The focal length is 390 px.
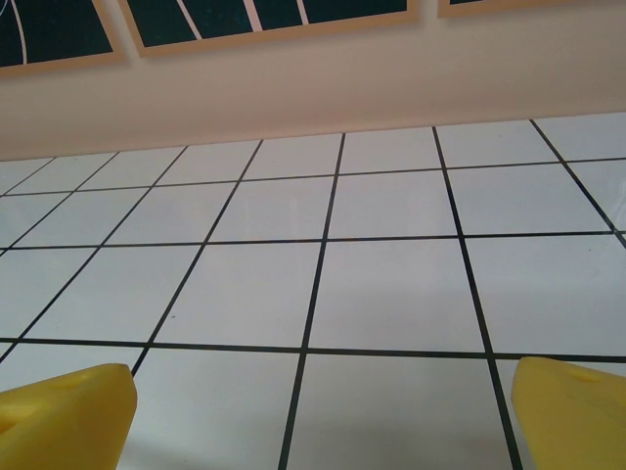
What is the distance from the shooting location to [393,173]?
363 mm

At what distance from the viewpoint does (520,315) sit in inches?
8.62

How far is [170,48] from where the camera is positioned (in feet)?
1.497

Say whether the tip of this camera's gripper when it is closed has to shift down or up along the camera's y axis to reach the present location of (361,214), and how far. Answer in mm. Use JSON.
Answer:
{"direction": "up", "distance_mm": 54}

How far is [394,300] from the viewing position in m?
0.242

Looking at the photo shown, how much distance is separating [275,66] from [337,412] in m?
0.392

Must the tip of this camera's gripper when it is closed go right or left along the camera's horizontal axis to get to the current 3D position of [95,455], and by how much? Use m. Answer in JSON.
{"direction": "left", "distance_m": 0.046}

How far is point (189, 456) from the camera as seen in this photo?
0.600ft

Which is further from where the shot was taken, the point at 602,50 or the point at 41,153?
the point at 41,153

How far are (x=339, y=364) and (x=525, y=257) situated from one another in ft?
0.478

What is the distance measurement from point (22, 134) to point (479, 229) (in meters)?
0.620

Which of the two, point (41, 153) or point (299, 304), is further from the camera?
point (41, 153)

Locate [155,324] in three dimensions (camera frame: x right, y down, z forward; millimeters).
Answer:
(-104, 57, 255)

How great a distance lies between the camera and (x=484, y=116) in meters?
0.444

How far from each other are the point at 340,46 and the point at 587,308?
0.354m

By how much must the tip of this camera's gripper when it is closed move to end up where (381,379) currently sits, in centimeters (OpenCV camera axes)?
(3.4, 3.9, 10.8)

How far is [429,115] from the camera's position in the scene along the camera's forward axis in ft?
1.486

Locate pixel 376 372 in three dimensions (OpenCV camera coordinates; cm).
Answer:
(3.4, 7.1, 20.4)

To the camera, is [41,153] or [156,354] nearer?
[156,354]

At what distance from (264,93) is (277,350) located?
345mm

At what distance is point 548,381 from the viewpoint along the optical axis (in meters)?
0.078

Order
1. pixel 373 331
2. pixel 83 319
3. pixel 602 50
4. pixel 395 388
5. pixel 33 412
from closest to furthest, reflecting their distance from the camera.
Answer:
pixel 33 412 → pixel 395 388 → pixel 373 331 → pixel 83 319 → pixel 602 50

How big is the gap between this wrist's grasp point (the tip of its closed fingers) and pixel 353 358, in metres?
0.126

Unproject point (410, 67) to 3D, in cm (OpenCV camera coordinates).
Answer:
(10.9, -19.2, 42.9)

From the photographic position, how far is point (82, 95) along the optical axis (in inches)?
19.85

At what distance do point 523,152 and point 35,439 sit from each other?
0.402 metres

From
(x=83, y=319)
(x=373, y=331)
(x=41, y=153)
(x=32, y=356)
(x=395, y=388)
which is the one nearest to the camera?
(x=395, y=388)
